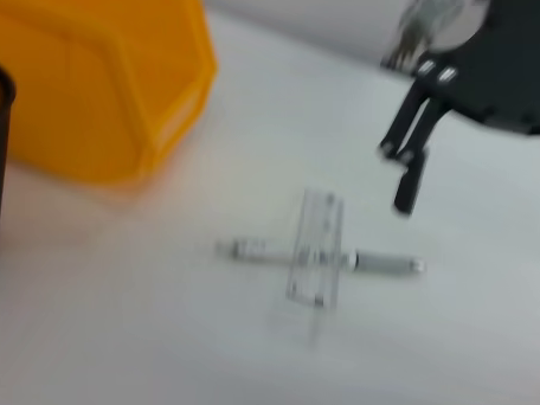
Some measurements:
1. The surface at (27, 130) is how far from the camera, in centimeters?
45.1cm
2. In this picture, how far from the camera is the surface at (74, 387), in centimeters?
33.6cm
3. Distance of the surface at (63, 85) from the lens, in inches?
16.7in
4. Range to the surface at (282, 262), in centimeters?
46.8cm
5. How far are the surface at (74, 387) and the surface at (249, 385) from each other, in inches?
3.5in
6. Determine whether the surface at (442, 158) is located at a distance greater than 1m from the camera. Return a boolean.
false
